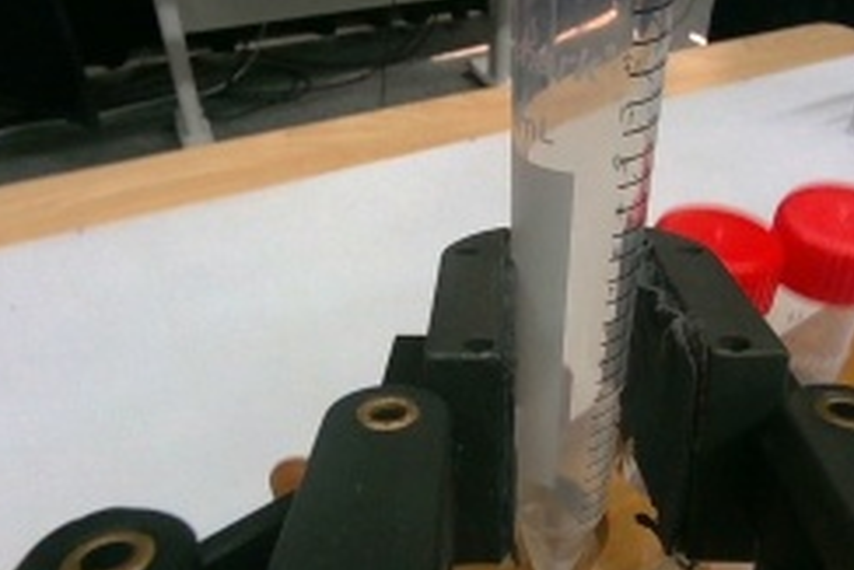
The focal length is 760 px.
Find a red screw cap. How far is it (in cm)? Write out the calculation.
Location: (719, 225)
Endpoints: (685, 206), (778, 280)
Size in pixels = sqrt((778 - 685)**2 + (280 - 206)**2) = 119 px
Actual size ~ 2.0 cm
Depth = focal length * actual size / size in pixels = 760 * 2.0 / 119 = 12.8 cm
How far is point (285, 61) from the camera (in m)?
2.040
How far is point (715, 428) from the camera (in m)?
0.074
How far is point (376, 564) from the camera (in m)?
0.053
